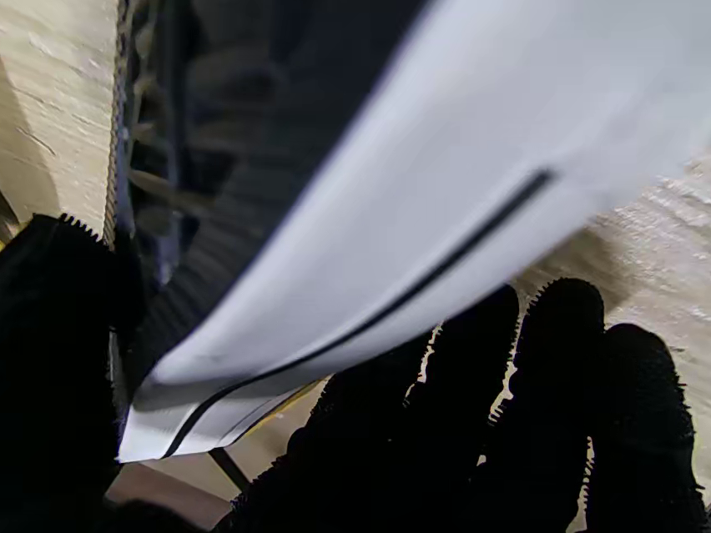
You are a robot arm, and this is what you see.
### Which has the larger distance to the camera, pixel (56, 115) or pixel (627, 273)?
pixel (56, 115)

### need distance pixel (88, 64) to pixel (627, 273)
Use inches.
5.7

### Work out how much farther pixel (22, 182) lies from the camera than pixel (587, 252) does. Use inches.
2.1

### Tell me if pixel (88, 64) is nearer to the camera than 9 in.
yes

